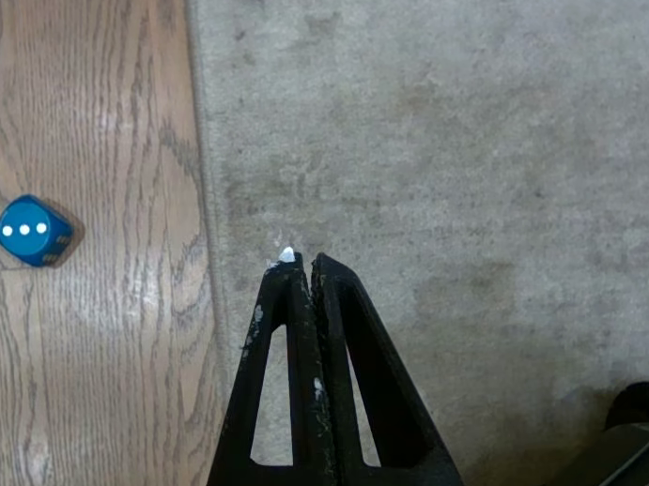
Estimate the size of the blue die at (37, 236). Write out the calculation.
True size ≈ 5.9 cm
Edges: (4, 211), (61, 254)
Apparent size = √((61 - 4)² + (254 - 211)²) = 71 px
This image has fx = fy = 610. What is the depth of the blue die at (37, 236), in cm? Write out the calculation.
Depth = focal length · true size / apparent size = 610 · 5.9 / 71 = 50.7 cm
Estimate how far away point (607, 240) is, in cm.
55.8
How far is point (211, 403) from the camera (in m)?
0.57
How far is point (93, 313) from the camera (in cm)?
56.9
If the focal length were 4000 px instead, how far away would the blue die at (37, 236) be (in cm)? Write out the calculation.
Depth = focal length · true size / apparent size = 4000 · 5.9 / 71 = 332.4 cm
